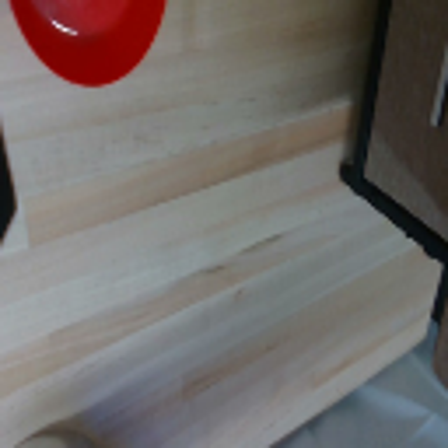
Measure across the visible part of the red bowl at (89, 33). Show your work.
Physical span ≈ 8.3 cm
Opposite edges: (29, 43), (148, 43)
Span in the image = 148 − 29 = 119 px
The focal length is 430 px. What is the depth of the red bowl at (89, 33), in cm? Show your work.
Depth = focal length × physical span / span in the image = 430 × 8.3 / 119 = 30.0 cm
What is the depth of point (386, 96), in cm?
49.2
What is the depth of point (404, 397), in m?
0.821
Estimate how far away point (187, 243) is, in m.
0.455
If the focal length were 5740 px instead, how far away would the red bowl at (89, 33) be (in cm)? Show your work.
Depth = focal length × physical span / span in the image = 5740 × 8.3 / 119 = 400.4 cm
